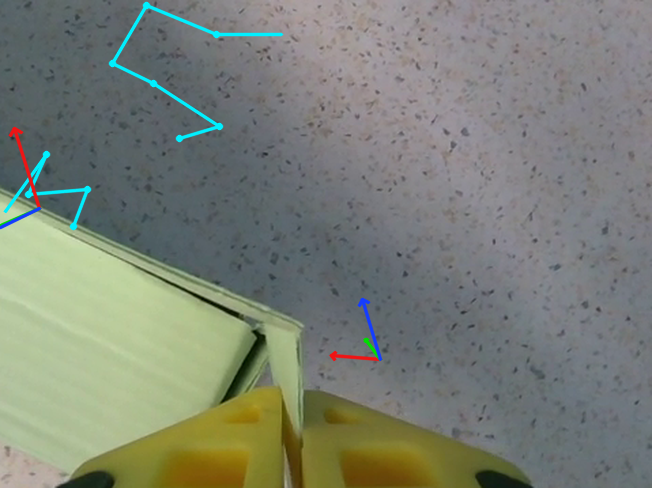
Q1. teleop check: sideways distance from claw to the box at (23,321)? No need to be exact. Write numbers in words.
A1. Five centimetres to the left.

